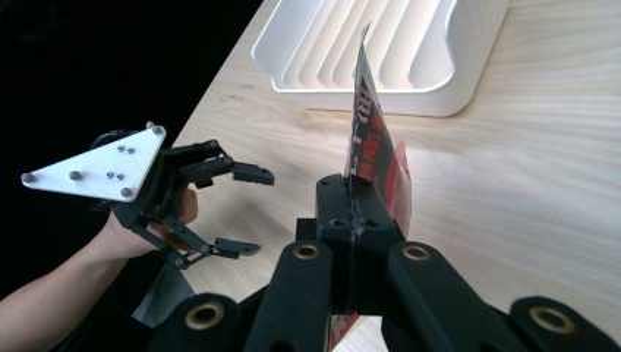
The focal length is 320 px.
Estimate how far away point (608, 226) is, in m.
0.18
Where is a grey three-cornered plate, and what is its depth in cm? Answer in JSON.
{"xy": [103, 166], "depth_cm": 22.0}
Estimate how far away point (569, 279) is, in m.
0.18
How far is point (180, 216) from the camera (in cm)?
32.2
